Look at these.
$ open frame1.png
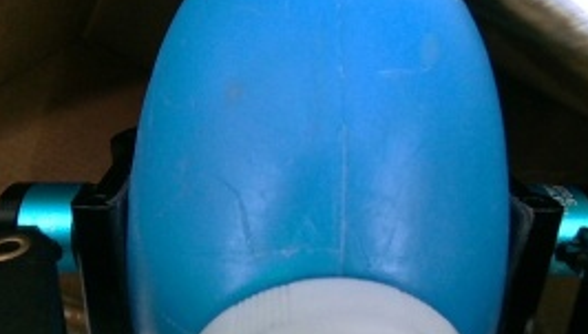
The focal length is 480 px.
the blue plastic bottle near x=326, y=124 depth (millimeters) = 69
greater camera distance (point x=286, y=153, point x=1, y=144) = point x=1, y=144
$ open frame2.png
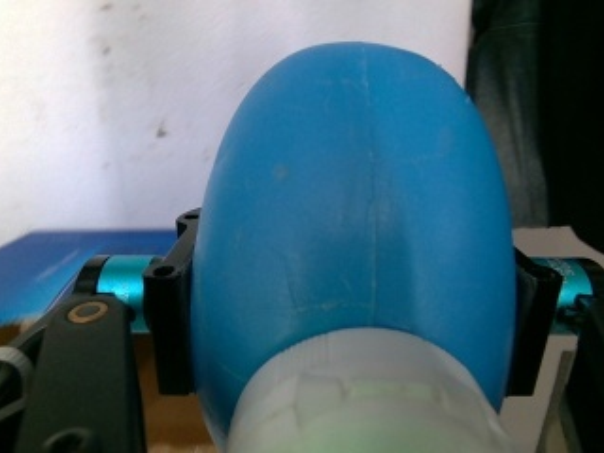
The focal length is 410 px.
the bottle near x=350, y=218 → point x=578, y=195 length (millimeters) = 473
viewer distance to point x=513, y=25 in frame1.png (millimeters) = 82
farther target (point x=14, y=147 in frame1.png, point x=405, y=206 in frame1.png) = point x=14, y=147 in frame1.png
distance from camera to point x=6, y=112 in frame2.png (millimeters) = 340
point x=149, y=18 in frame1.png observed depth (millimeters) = 221
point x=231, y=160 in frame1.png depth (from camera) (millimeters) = 68
